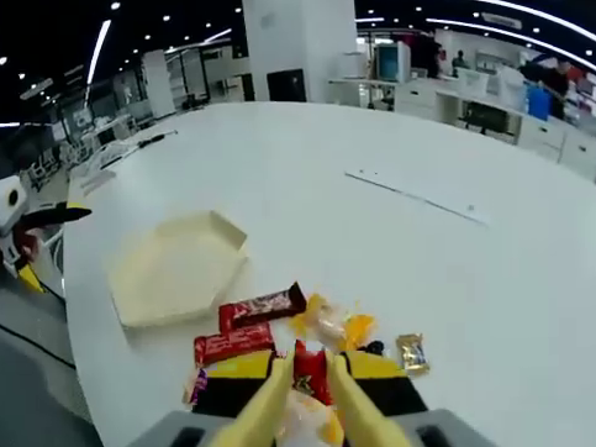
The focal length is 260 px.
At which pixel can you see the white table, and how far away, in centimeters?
[513,282], 24.3 centimeters

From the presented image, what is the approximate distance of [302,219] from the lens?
0.404 m

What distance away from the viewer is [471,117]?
2379 millimetres

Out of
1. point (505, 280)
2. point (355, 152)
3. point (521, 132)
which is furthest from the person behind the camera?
point (521, 132)

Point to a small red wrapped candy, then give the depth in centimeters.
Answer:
[310,374], 11.2 centimeters

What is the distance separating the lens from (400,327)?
232 millimetres

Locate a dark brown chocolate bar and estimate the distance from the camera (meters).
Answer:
[262,305], 0.261 meters

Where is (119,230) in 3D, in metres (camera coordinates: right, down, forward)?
(-0.377, 0.008, 0.453)

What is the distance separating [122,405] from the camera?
175 mm

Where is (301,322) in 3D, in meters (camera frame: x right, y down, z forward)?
(0.003, 0.100, 0.248)

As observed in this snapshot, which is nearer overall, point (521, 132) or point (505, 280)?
point (505, 280)

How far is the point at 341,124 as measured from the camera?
0.842 meters

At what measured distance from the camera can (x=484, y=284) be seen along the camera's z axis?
252mm

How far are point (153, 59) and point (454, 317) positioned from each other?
699.7 centimetres

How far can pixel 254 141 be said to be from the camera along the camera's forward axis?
30.40 inches

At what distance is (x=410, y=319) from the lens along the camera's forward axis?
0.237 m

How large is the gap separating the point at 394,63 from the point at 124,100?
6019 millimetres

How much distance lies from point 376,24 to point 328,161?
694.6cm

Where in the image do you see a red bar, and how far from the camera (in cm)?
[232,345], 22.5 cm

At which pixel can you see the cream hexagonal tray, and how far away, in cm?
(178,267), 33.6 cm

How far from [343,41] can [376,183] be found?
320.0 centimetres

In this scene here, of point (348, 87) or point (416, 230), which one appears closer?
point (416, 230)
